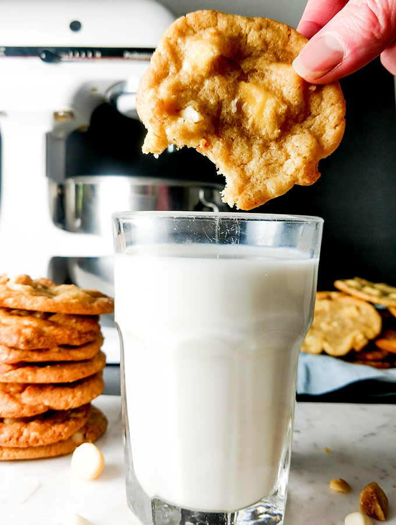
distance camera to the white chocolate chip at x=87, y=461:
29.9 cm
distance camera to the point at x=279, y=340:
27.1 cm
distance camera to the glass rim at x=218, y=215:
25.9 cm
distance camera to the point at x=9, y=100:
42.3 cm
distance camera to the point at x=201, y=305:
25.8 cm
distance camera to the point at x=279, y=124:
25.7 cm
